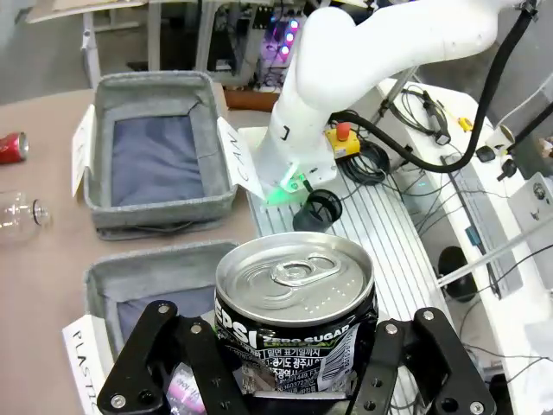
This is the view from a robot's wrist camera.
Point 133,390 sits 3.0 inches from the camera.
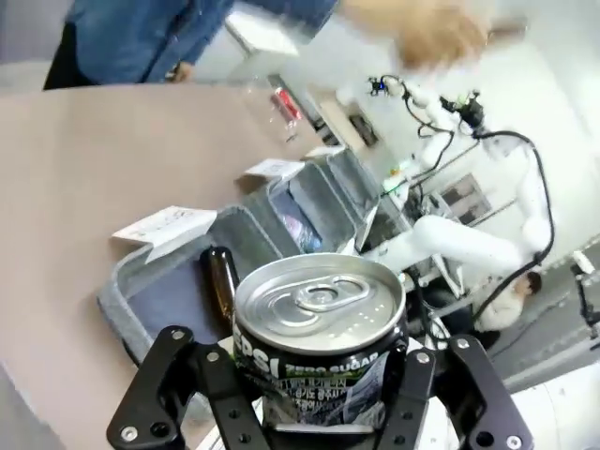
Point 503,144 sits 39.0 inches from the camera.
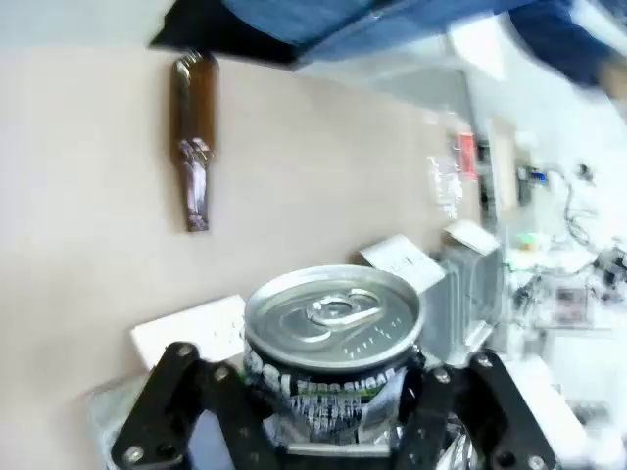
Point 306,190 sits 19.6 inches from the camera.
